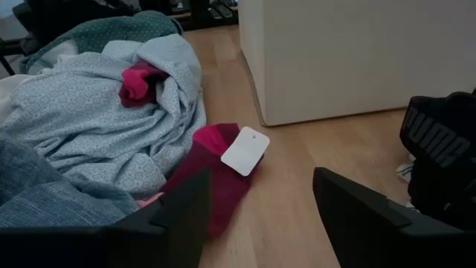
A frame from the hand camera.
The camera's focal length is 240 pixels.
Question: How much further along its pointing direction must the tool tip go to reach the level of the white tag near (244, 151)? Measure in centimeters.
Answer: Approximately 14.3 centimeters

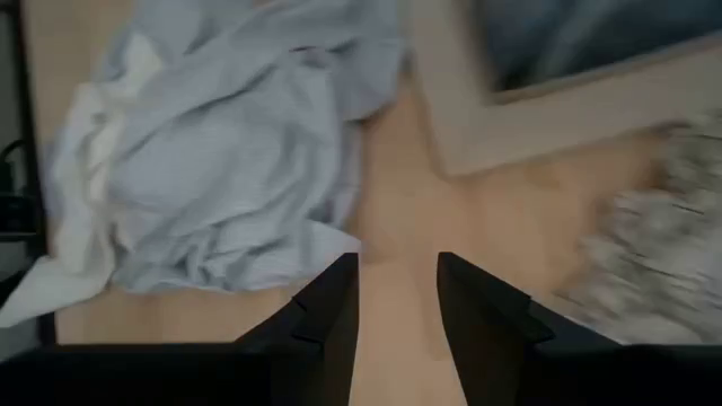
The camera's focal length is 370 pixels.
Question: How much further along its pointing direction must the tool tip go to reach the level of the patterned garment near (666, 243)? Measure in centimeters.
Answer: Approximately 17.5 centimeters

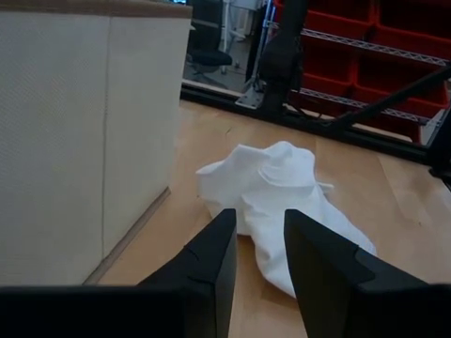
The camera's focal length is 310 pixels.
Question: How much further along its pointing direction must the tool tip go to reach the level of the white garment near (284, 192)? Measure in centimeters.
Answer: Approximately 18.1 centimeters

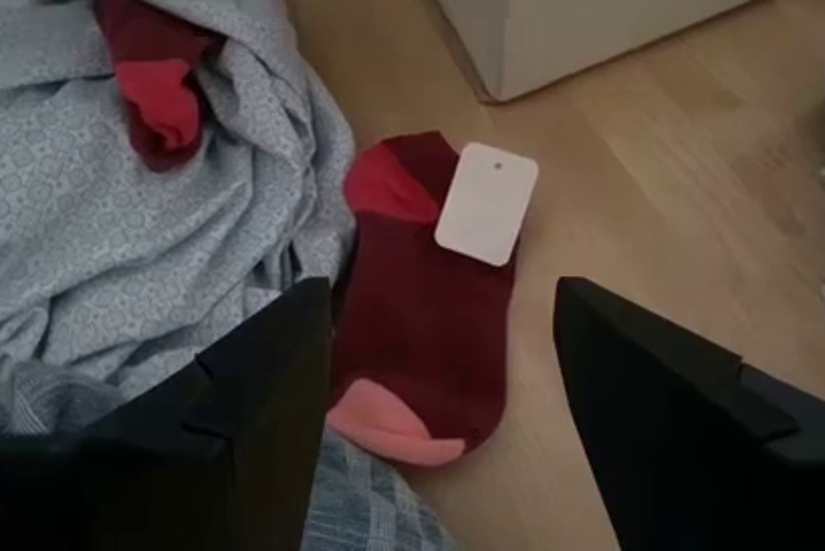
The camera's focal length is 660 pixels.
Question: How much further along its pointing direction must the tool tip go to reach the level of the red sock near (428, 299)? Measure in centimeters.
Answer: Approximately 14.6 centimeters

